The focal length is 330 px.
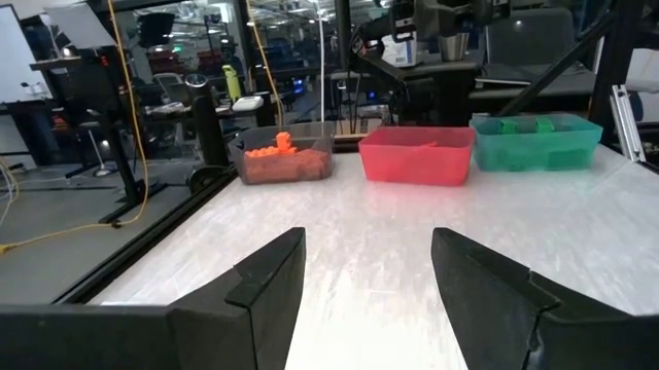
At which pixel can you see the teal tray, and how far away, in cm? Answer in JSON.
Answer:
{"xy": [535, 143], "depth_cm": 53.8}

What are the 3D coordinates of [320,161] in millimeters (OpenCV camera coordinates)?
(-21, -50, 620)

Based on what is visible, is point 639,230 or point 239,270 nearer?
point 239,270

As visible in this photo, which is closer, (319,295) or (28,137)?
(319,295)

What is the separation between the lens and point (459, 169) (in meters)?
0.521

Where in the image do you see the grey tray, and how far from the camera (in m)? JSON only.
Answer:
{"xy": [283, 154], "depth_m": 0.614}

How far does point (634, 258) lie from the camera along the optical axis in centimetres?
33.5

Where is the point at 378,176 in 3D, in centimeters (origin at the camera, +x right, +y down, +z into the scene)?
(8.1, -2.2, 58.8)

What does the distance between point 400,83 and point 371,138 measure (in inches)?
5.48

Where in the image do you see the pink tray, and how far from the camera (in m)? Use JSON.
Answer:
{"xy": [418, 154], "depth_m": 0.536}

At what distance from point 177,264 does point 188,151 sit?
130.62 inches

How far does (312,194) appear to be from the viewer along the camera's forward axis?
572 millimetres

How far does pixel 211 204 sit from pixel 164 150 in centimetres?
334.2

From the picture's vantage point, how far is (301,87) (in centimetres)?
335.9

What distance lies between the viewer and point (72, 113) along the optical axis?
7.275 ft

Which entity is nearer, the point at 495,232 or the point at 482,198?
the point at 495,232

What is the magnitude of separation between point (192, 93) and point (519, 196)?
179.7cm

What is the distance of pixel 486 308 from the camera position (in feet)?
0.240

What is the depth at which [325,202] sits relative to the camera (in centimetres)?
53.7

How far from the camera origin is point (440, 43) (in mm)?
1013
